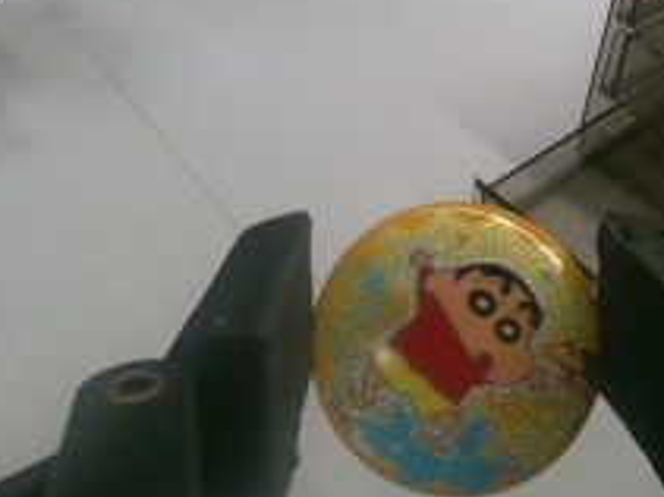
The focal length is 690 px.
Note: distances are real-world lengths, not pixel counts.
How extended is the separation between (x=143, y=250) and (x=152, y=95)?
9.9 cm

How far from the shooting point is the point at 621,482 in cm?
20.4

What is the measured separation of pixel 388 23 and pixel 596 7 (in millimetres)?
117

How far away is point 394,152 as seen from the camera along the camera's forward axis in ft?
0.998

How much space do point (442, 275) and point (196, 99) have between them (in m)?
0.279

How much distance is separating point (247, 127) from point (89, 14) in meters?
0.142

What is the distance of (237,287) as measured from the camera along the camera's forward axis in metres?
0.080

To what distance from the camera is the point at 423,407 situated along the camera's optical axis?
0.274 feet

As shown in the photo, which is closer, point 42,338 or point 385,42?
point 42,338

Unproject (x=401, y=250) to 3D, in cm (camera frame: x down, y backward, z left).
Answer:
(0.0, -8.5, -0.9)

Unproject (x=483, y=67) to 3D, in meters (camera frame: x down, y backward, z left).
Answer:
(-0.092, -0.339, -0.077)

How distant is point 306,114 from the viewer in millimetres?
326

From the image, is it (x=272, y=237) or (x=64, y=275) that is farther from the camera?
(x=64, y=275)

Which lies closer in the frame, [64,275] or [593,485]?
[593,485]

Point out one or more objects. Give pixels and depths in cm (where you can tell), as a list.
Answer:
- bottom drawer [605,202]
- round cartoon badge [454,344]: 8.3 cm

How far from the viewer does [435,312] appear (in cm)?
8.3

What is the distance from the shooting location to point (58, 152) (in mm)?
322

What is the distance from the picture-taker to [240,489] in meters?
0.074
